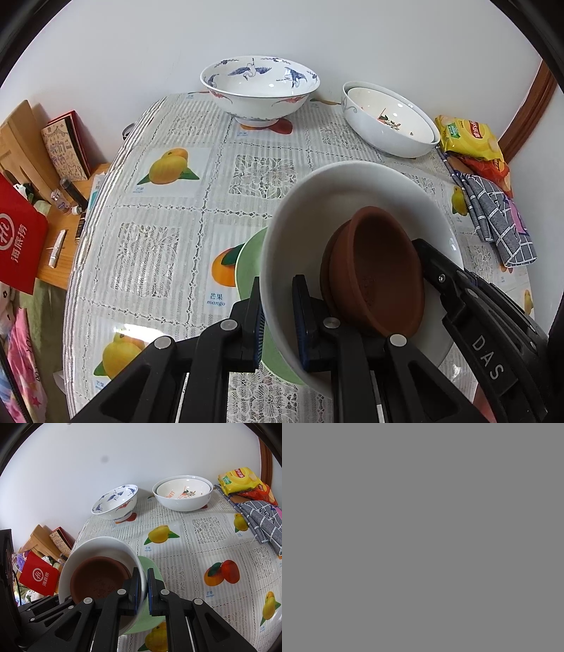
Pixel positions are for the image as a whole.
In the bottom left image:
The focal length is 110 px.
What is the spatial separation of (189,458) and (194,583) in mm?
415

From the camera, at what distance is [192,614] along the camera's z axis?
6.1 centimetres

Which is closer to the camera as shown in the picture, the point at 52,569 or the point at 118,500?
the point at 118,500

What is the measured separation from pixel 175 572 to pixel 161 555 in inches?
2.02

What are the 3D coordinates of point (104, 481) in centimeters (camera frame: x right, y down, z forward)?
(-16.3, -25.8, 37.8)

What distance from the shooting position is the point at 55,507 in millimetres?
461

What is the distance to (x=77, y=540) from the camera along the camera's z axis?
40.1cm

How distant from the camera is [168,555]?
233 millimetres

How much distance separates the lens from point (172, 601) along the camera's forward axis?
6.8cm

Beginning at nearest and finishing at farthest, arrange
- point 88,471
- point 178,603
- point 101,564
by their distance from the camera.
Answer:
point 178,603, point 101,564, point 88,471

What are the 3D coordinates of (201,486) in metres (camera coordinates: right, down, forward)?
(0.198, -0.192, 0.295)

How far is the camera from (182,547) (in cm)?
23.3

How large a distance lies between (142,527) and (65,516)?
0.510m

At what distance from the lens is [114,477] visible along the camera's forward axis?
0.367 meters

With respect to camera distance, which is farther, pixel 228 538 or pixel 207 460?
pixel 207 460

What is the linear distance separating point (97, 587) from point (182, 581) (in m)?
0.150

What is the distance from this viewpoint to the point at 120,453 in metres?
0.293
